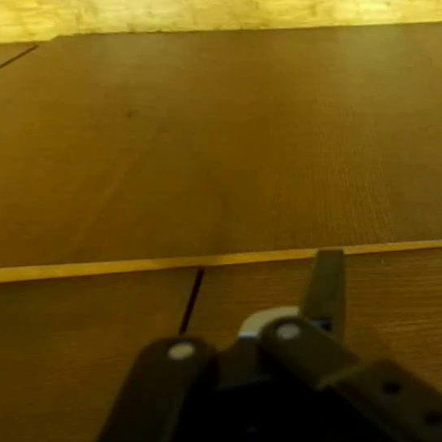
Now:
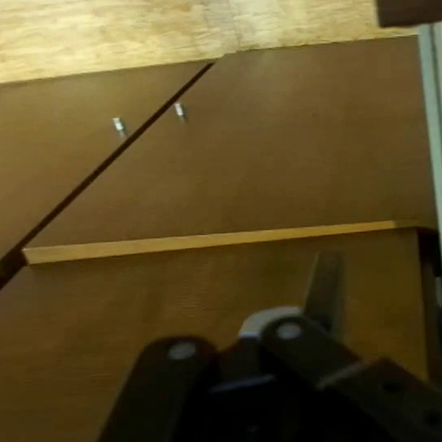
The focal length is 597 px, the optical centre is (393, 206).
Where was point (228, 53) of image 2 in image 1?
[63, 35]
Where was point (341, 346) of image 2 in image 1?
on the gripper
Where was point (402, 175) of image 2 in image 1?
[205, 196]
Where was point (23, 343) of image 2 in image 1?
out of view
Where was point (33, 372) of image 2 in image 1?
out of view
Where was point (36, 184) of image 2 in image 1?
out of view
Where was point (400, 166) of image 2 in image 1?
[208, 184]
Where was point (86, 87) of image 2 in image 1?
out of view
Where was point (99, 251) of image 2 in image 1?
out of view
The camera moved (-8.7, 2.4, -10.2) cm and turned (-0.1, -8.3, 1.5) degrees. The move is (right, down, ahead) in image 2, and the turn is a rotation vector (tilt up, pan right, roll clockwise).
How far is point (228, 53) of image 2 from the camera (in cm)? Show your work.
Same point in image 1: (63, 35)
Lens distortion: small
Without the rotation = (63, 35) rotated by (0.1, 8.3, -1.5) degrees = (164, 52)
Shift in x = 164 - 228 = -64 px
Pixels from centre = 164 - 393 = -229 px
Depth = (focal length * move right - pixels from centre * move ahead) / shift = (597 * (-8.7) - (-229) * (-10.2)) / (-64) = (-5193.9 - 2335.8) / (-64) = -7529.7 / (-64) = 117.7 cm
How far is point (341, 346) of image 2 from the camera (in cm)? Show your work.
Same point in image 1: it moves with the camera, so can't triangulate
Estimated depth ≈ 11.2 cm
